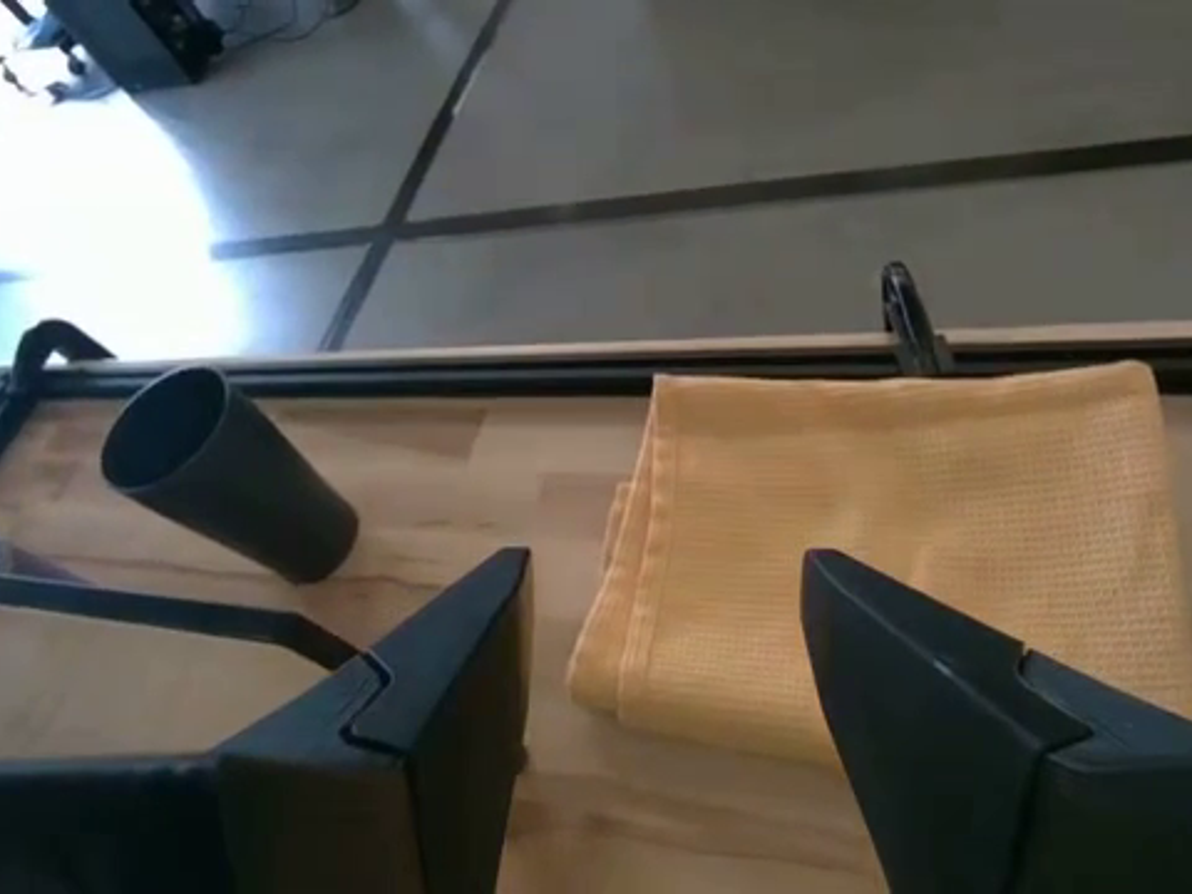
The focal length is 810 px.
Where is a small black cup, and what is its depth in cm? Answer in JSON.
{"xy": [204, 463], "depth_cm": 39.7}
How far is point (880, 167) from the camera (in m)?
1.81
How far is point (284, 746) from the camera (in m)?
0.06
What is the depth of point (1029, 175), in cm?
165.7
